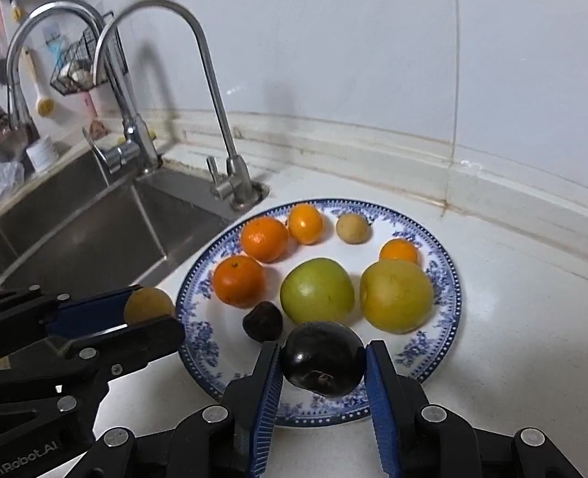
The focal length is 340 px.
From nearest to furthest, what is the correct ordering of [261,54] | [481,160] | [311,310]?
1. [311,310]
2. [481,160]
3. [261,54]

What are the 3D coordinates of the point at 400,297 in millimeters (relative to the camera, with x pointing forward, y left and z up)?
(191, -63, -35)

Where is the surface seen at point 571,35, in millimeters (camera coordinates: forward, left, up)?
(151, -199, 158)

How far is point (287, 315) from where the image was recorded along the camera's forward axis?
24.0cm

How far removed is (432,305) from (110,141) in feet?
2.870

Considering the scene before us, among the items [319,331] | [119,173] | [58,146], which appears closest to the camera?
[319,331]

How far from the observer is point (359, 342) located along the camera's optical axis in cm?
11.4

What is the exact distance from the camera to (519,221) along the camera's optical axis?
26.3cm

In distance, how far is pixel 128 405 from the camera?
201 mm

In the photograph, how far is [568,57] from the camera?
0.163 m

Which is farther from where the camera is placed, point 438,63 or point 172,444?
point 438,63

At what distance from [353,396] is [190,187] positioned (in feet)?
1.272

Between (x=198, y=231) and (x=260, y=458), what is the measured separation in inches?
17.16

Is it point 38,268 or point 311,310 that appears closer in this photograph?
point 311,310

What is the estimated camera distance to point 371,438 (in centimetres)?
16.3

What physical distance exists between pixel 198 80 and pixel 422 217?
1.323 ft

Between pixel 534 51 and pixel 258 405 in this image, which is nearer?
pixel 258 405

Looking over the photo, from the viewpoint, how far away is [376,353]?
0.336 ft

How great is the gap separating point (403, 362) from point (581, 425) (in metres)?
0.133

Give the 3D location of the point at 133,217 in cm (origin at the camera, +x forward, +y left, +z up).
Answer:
(59.6, 31.0, 4.5)

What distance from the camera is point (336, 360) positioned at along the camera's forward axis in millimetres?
106

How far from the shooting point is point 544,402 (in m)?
0.149

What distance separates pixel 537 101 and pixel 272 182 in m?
0.303
